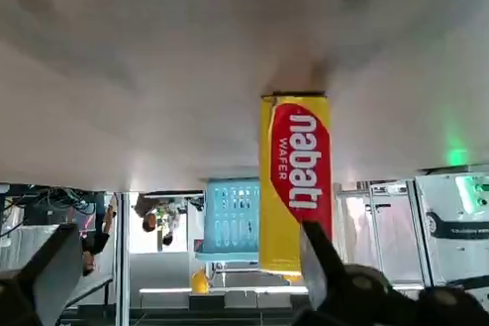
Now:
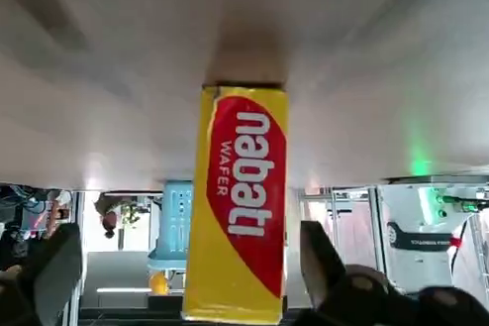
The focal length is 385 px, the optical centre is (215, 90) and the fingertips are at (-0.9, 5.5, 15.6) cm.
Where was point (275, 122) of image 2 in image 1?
[320, 121]
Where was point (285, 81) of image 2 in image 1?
[325, 89]
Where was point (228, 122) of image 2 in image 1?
[283, 123]
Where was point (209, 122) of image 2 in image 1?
[268, 124]
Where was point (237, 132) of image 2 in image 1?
[291, 130]
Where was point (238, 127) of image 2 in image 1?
[291, 126]
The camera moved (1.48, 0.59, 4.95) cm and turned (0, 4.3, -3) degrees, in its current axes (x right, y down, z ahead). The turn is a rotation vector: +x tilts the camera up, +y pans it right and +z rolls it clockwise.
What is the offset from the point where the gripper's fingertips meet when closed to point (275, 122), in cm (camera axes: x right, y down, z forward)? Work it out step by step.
Match in image 1: (320, 121)
Lens distortion: small
Corrected for the turn = (320, 121) rotated by (0, -4.3, 3) degrees = (288, 125)
Shift in x = 288 − 275 = 13 px
Pixels from centre = 288 − 215 = 73 px
Depth = (focal length × move right − pixels from centre × move ahead) ÷ shift = (385 × 1.48 − 73 × 4.95) ÷ 13 = (569.8 − 361.35) ÷ 13 = 208.45 ÷ 13 = 16.0 cm
Right of the camera = (x − centre x) × depth ÷ focal length = (275 − 215) × 16.0 ÷ 385 = 2.5 cm
Down from the camera = (y − centre y) × depth ÷ focal length = (122 − 90) × 16.0 ÷ 385 = 1.3 cm
Offset = (right, down, depth) − fingertips = (2.5, 1.3, 16.0) − (-0.9, 5.5, 15.6) = (3.4, -4.2, 0.4) cm
Would closing now pinch that exact spot? no
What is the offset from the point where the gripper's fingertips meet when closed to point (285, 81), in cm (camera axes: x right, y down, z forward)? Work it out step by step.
Match in image 1: (325, 89)
Lens distortion: small
Corrected for the turn = (325, 89) rotated by (0, -4.3, 3) degrees = (294, 94)
Shift in y = 94 − 81 = 13 px
Pixels from centre = 94 − 90 = 4 px
Depth = (focal length × move down − pixels from centre × move ahead) ÷ shift = (385 × 0.59 − 4 × 4.95) ÷ 13 = (227.15 − 19.8) ÷ 13 = 207.35 ÷ 13 = 15.9 cm
Right of the camera = (x − centre x) × depth ÷ focal length = (285 − 215) × 15.9 ÷ 385 = 2.9 cm
Down from the camera = (y − centre y) × depth ÷ focal length = (81 − 90) × 15.9 ÷ 385 = -0.4 cm
Offset = (right, down, depth) − fingertips = (2.9, -0.4, 15.9) − (-0.9, 5.5, 15.6) = (3.8, -5.9, 0.3) cm
Would closing now pinch that exact spot? no
